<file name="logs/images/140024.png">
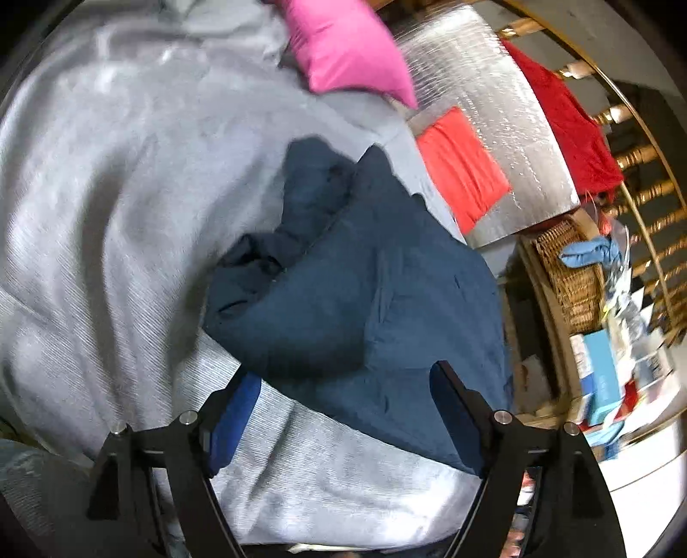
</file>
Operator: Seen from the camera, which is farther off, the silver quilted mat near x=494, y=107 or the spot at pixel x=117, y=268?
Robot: silver quilted mat near x=494, y=107
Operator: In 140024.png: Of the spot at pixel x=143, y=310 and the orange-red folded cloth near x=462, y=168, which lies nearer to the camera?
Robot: spot at pixel x=143, y=310
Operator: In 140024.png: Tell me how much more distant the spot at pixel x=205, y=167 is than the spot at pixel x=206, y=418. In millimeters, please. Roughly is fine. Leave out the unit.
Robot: 97
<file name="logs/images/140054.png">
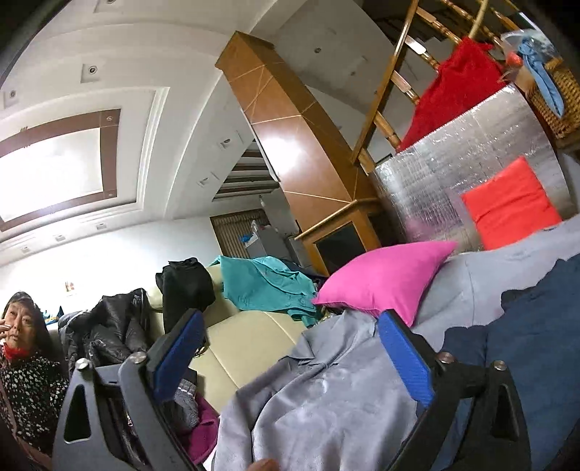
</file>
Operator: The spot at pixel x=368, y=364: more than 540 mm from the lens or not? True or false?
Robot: False
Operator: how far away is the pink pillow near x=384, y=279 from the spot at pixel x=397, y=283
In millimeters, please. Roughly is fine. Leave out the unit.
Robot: 41
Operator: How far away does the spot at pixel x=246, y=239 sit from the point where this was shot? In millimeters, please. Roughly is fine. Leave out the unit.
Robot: 4876
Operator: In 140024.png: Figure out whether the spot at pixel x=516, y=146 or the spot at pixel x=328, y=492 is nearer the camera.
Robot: spot at pixel x=328, y=492
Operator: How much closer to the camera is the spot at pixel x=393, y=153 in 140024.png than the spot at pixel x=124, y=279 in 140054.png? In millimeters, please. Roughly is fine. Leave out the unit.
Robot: 2464
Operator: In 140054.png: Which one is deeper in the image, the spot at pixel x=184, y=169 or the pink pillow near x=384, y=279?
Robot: spot at pixel x=184, y=169
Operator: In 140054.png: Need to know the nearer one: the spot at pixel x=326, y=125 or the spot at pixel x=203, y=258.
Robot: spot at pixel x=326, y=125
